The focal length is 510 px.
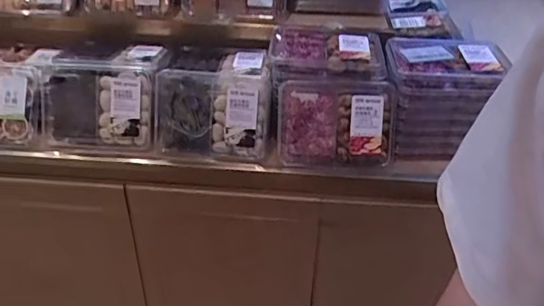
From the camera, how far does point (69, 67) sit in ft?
3.159

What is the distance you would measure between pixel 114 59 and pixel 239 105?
0.863 ft

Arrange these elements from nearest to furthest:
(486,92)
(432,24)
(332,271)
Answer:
(486,92) → (332,271) → (432,24)

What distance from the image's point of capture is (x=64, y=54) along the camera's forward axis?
3.199 ft

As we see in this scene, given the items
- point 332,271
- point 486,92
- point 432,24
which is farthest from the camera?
point 432,24

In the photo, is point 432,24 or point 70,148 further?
point 432,24

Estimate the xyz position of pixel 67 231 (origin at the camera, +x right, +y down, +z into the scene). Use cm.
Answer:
(-43.2, 16.5, 107.4)

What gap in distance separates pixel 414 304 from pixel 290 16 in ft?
2.237

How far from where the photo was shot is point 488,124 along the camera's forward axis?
1.316ft

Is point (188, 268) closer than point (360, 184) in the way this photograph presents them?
No

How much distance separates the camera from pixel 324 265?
103.2 centimetres

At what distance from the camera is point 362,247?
3.379ft

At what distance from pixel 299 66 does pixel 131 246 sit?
53.4 centimetres

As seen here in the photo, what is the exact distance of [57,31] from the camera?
3.518 ft

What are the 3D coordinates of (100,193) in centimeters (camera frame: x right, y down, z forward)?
(-33.1, 7.9, 98.5)

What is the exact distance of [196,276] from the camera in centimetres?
115.0

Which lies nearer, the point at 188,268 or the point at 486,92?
the point at 486,92

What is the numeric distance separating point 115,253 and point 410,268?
0.637m

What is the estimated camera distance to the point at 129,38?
1.074 meters

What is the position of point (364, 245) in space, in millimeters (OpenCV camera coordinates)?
(187, 187, 1029)

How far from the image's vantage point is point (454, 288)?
1.339ft

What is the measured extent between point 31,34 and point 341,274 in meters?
0.826

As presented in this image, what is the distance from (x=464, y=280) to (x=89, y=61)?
80.5cm
